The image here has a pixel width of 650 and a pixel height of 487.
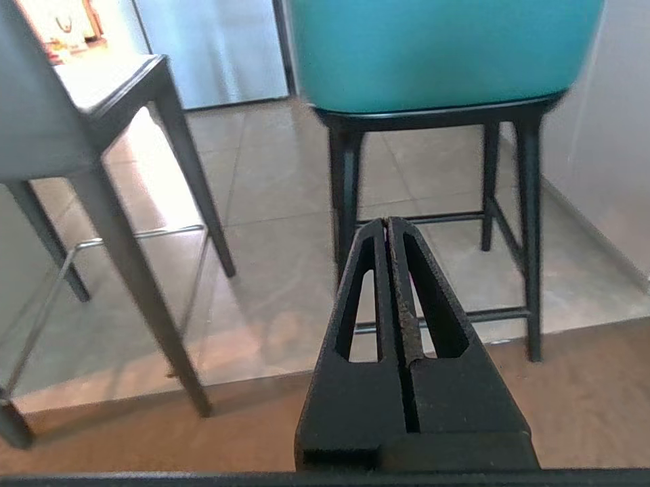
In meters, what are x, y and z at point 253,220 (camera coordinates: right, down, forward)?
(-0.218, -0.072, 1.349)

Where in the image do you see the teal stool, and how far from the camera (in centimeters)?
(443, 51), 46.9 centimeters

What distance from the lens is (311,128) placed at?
1.86 metres

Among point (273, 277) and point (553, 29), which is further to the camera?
point (273, 277)

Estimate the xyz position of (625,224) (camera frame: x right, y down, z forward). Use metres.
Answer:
(0.636, -0.039, 0.866)

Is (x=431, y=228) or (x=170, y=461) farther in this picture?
(x=431, y=228)

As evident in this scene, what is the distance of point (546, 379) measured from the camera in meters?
0.79

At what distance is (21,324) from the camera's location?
43.53 inches

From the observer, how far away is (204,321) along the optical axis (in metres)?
1.03

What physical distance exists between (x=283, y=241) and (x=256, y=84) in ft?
3.96

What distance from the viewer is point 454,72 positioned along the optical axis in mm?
487

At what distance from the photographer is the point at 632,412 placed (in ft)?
2.36

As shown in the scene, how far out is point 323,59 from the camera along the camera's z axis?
0.50 metres

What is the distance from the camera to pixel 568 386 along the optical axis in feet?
2.54

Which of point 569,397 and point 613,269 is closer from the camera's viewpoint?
point 569,397

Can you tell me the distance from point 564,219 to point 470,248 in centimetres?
28.7

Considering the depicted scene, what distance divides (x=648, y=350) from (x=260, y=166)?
4.290ft

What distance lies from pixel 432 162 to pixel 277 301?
0.80 meters
